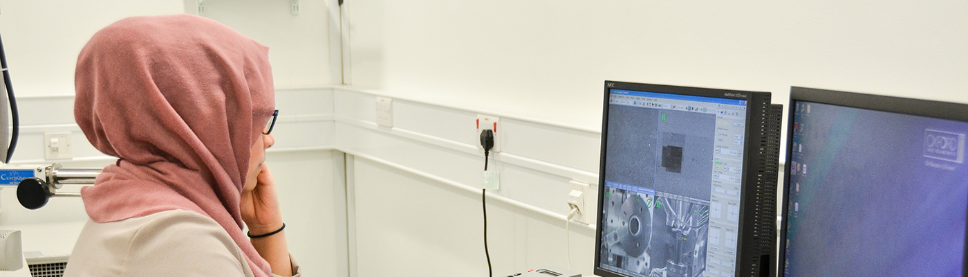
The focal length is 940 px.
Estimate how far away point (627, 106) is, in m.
2.362
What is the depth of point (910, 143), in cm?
180.2
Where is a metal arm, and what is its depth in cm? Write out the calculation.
Pixel: (51, 184)
Endpoints: (16, 196), (99, 169)
Apparent size = sqrt((99 - 16)^2 + (196 - 169)^2) = 87 px
Actual size ≈ 24.0 cm
Depth = focal length * actual size / apparent size = 940 * 24.0 / 87 = 259.3 cm
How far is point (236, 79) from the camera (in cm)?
219.5
